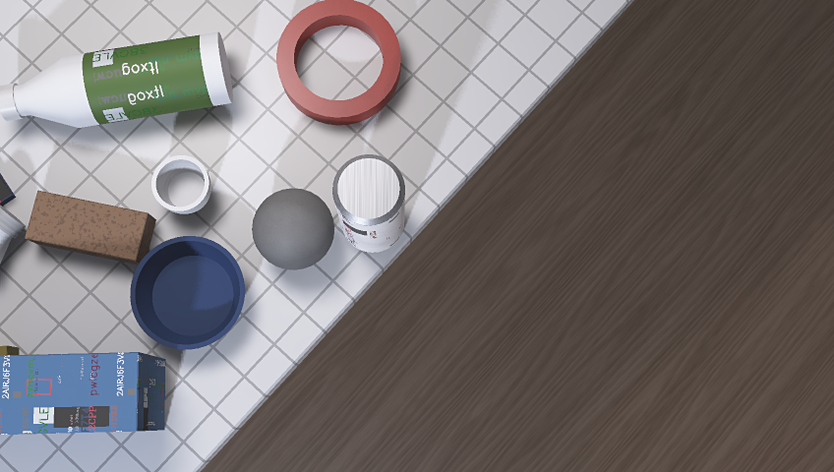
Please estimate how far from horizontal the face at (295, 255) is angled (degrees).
51°
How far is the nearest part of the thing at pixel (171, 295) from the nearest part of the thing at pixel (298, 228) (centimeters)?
2.0 centimeters
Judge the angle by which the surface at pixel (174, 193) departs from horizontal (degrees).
1°
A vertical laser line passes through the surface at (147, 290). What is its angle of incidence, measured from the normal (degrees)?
66°
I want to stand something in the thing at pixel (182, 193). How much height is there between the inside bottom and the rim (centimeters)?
2.9 centimeters
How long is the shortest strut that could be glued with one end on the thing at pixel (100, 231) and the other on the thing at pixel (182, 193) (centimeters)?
1.2 centimeters
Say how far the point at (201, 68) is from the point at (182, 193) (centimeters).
10.8 centimeters
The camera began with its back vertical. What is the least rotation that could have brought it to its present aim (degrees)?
80°
